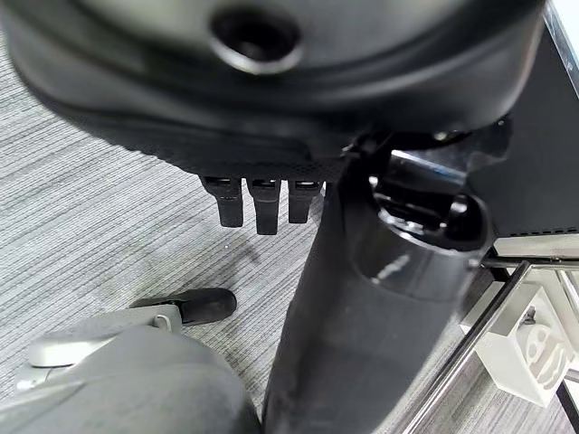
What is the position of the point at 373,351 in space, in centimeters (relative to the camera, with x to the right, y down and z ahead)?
(2.2, 3.8, 8.4)

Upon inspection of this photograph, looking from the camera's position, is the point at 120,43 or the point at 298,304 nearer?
the point at 120,43

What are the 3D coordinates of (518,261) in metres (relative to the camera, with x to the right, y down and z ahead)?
(0.496, 0.078, 0.632)

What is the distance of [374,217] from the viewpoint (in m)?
0.070

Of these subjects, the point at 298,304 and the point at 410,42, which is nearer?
the point at 410,42

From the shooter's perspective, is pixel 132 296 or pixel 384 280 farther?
pixel 132 296

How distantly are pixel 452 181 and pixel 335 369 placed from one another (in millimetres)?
69

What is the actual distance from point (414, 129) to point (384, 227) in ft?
0.078

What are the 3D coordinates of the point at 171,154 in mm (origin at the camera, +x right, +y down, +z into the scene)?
(-34, -19, 71)

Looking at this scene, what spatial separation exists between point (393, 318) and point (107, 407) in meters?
0.137

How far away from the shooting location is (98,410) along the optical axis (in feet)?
0.398

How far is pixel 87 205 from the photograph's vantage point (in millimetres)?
555

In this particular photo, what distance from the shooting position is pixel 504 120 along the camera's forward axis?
6.9 cm

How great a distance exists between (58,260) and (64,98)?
2.130ft

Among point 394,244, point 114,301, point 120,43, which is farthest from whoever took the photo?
point 114,301

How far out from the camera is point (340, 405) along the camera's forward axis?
97mm

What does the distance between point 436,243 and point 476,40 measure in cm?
4.1

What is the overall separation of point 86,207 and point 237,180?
1.969 feet

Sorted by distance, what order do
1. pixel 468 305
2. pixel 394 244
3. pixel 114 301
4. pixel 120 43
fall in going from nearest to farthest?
pixel 120 43 < pixel 394 244 < pixel 114 301 < pixel 468 305

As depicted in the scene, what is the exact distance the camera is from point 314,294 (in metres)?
0.090

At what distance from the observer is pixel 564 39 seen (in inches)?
9.87

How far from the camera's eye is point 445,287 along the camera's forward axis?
2.80 inches

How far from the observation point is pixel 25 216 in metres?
0.518
